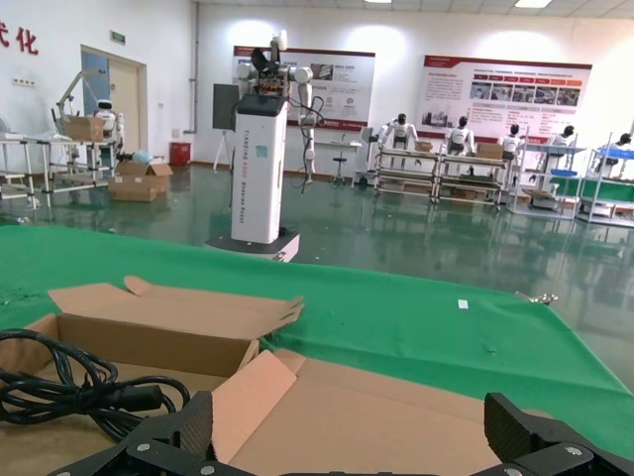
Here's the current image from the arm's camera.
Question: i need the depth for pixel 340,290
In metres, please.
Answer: 0.716 m

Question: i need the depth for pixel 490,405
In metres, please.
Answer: 0.141 m

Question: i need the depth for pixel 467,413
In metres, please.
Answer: 0.405 m

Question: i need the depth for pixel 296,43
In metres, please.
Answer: 6.402 m

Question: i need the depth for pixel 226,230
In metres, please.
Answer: 3.810 m

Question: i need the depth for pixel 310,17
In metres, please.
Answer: 6.303 m

